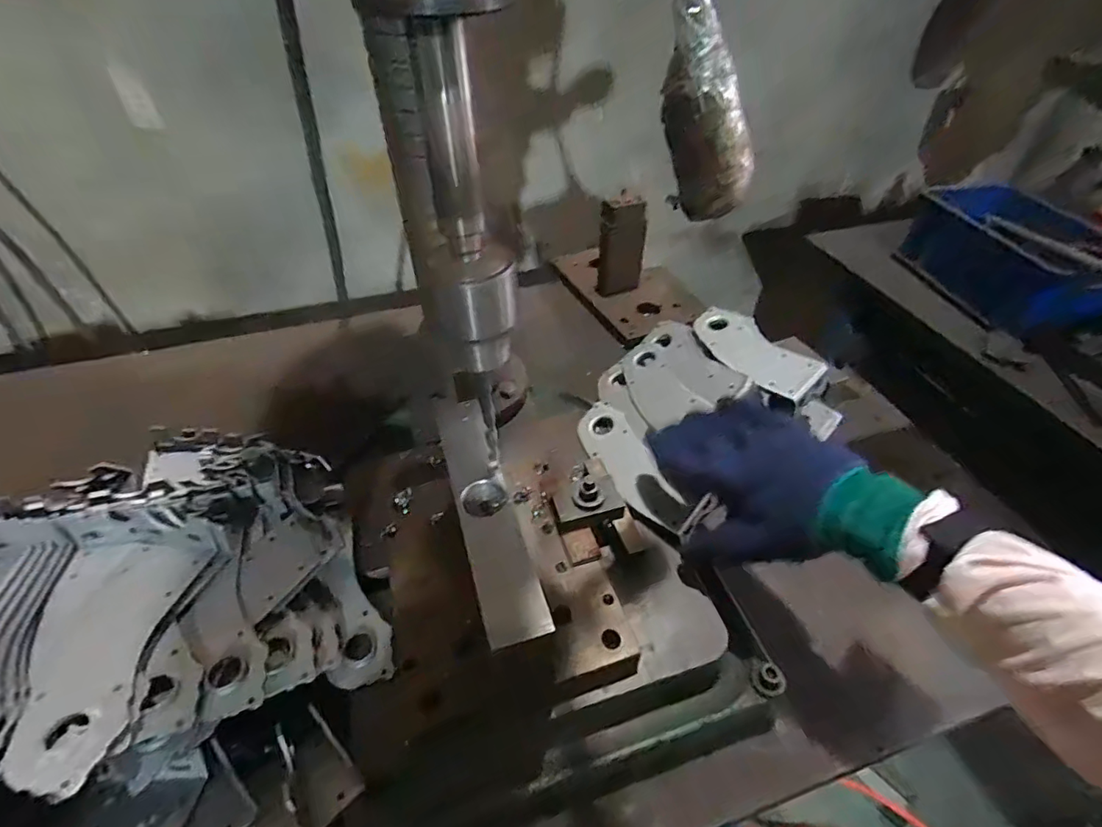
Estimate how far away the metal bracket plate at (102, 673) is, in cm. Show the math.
Edge pixels: (140, 542), (33, 797)
Physical size ≈ 18.7 cm
Apparent size = √((140 − 33)² + (797 − 542)²) = 277 px
Focal length ≈ 510 px
Distance = focal length × physical size ÷ apparent size = 510 × 18.7 ÷ 277 = 34.4 cm
